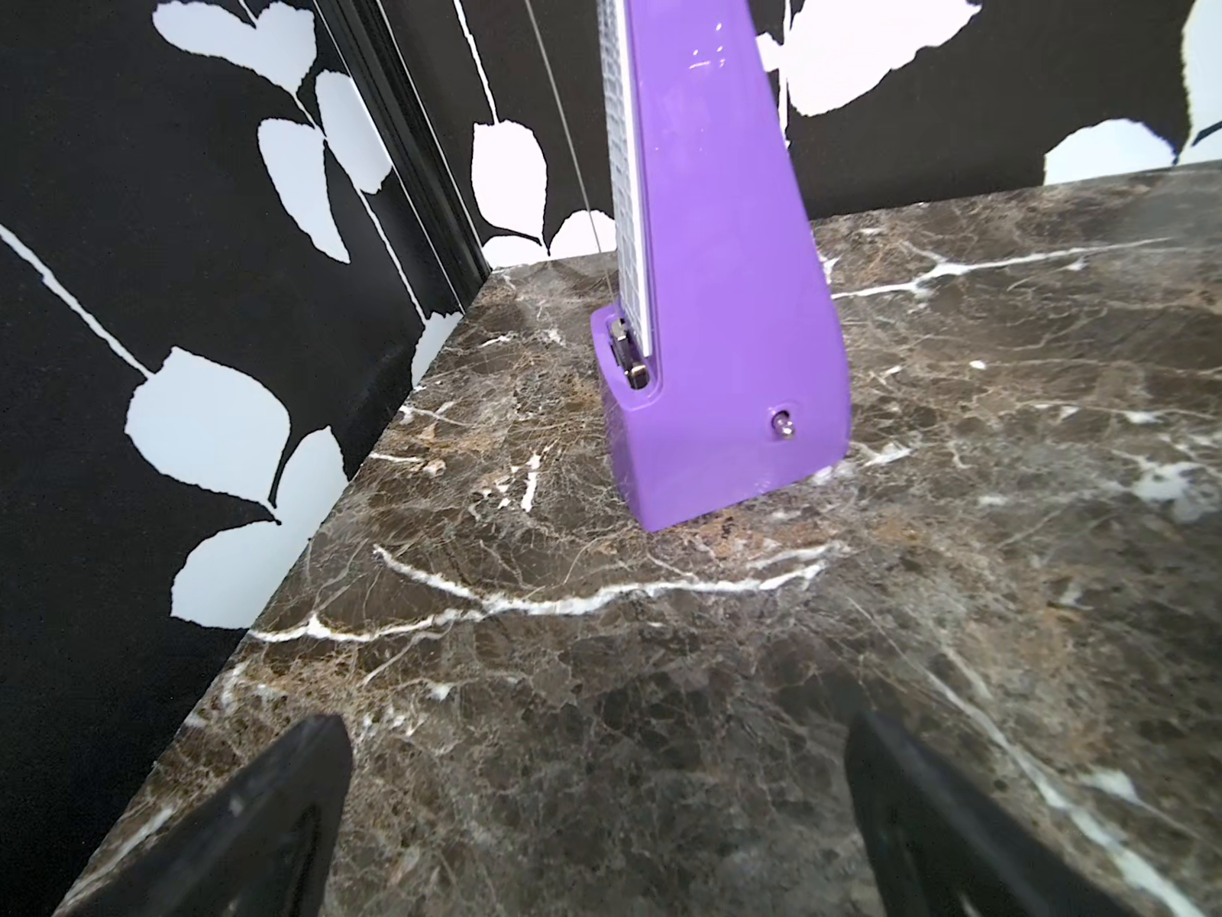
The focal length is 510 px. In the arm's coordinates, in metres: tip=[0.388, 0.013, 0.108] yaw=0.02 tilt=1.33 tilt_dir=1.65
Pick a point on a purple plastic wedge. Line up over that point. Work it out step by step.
Purple plastic wedge: at (748, 358)
Where the gripper would land: (672, 862)
Offset right in the picture ~ 0.057 m
Offset up in the picture ~ 0.138 m
Picture right, in the arm's axes = (cos(yaw), sin(yaw)) = (cos(0.02), sin(0.02)) = (1.000, 0.020)
Picture up, in the arm's axes = (-sin(yaw), cos(yaw)) = (-0.020, 1.000)
Move = offset right * picture right + offset up * picture up = 0.057 * (1.000, 0.020) + 0.138 * (-0.020, 1.000) = (0.054, 0.139) m
Goal = tip + move = (0.388, 0.013) + (0.054, 0.139) = (0.442, 0.152) m
Length of the move = sqrt(0.054**2 + 0.139**2) = 0.149 m
Lined up before the move (within 0.02 m)? 0.149 >= 0.02, so no
